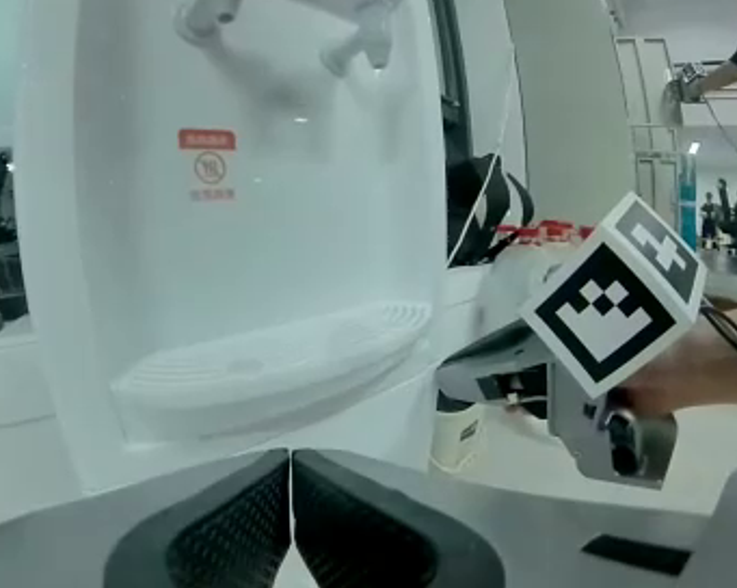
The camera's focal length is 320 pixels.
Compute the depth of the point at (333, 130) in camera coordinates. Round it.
22 centimeters
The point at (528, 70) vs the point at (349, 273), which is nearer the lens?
the point at (349, 273)
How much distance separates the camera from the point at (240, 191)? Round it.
18 centimeters
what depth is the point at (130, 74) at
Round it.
12 centimeters
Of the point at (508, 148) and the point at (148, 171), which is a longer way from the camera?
the point at (508, 148)
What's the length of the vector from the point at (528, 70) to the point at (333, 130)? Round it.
146 centimeters
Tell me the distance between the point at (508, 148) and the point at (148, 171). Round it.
146 centimeters
